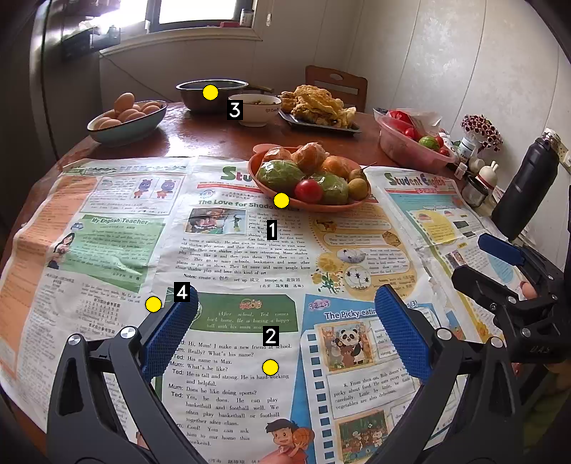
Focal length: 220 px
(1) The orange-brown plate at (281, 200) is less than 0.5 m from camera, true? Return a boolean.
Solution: true
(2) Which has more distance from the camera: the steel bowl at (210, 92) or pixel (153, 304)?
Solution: the steel bowl at (210, 92)
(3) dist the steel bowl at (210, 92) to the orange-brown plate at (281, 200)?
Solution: approximately 0.37 m
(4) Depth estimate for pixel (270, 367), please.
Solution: approximately 0.13 m
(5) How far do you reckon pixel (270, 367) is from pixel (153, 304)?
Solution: approximately 0.10 m
